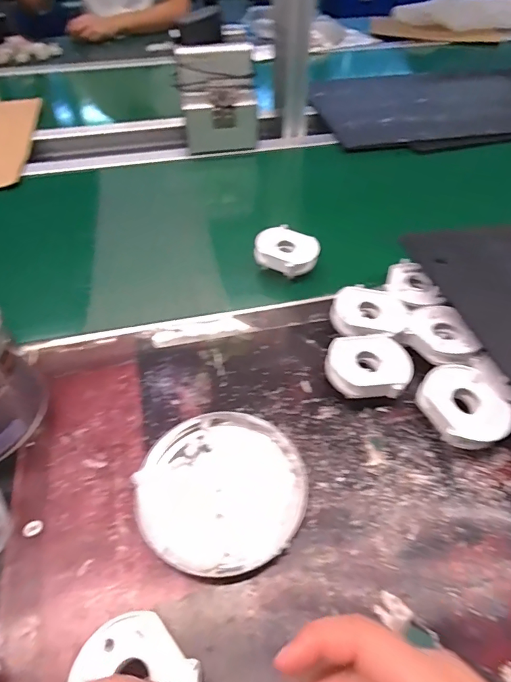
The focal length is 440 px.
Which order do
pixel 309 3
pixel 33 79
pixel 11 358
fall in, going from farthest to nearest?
pixel 33 79 > pixel 309 3 > pixel 11 358

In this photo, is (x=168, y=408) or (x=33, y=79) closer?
(x=168, y=408)

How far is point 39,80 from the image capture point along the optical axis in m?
1.225

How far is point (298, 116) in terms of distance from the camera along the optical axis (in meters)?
0.793

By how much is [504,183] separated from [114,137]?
2.281ft

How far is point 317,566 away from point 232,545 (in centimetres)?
6.3

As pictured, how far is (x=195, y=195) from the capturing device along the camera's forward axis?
80.9cm

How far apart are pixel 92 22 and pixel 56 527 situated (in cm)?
153.7

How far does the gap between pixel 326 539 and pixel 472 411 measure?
0.165 m

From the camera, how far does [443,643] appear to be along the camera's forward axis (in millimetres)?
282

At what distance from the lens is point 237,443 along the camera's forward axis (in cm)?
37.9

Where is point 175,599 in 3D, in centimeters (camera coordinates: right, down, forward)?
(-5.5, 17.8, 30.2)

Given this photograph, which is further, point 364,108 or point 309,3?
point 364,108

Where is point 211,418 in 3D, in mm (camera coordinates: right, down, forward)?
(-40, 69, 390)

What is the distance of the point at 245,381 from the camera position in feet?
1.404

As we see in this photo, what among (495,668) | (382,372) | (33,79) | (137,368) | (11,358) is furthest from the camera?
(33,79)

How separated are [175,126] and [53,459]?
25.93 inches

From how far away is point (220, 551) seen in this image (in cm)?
31.9

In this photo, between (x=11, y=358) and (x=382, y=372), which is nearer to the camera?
(x=11, y=358)

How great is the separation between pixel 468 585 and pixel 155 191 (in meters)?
0.715

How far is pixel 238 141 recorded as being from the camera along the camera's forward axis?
0.761 meters

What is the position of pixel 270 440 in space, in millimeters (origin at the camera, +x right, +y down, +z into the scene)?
(13, 86, 378)

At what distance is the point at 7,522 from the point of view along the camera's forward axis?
12.57 inches
